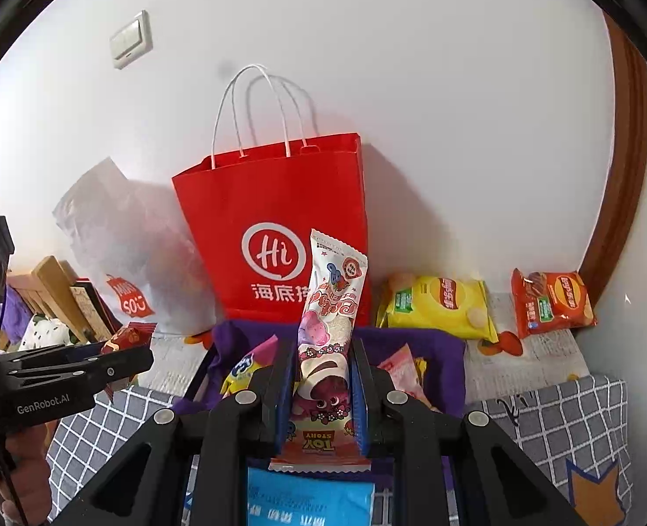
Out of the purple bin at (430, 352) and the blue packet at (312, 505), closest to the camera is the blue packet.
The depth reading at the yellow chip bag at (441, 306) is 14 inches.
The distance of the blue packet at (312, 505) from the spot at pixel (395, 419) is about 7 inches.
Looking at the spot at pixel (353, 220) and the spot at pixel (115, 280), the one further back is the spot at pixel (115, 280).
